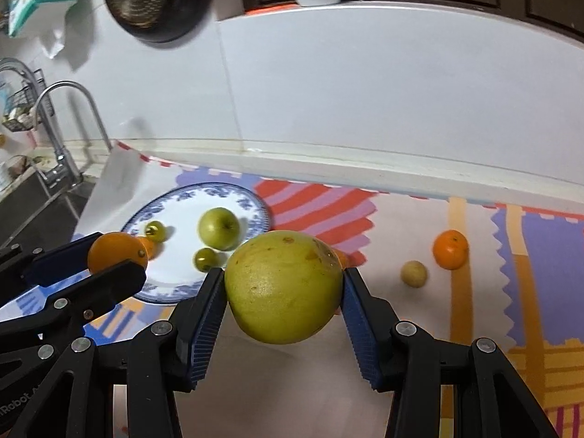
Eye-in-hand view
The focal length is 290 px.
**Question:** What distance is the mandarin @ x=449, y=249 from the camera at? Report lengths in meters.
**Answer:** about 0.250 meters

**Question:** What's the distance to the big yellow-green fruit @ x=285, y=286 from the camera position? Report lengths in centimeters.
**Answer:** about 9.5 centimeters

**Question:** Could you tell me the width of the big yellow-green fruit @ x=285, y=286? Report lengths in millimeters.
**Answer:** about 45 millimeters

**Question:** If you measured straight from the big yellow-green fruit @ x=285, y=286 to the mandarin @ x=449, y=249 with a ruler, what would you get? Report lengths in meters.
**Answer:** about 0.229 meters

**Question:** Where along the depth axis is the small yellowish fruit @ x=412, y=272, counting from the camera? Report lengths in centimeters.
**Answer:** about 24.8 centimeters

